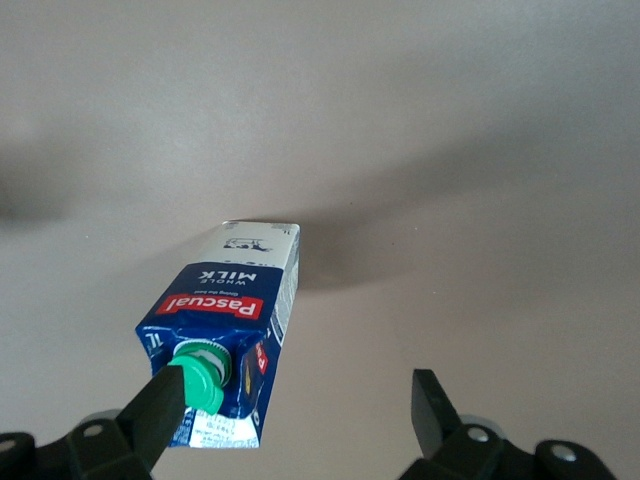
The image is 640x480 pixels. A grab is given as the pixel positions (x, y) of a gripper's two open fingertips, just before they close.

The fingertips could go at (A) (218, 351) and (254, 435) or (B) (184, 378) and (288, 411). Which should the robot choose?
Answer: B

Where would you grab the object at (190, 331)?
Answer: [[141, 362], [284, 358]]

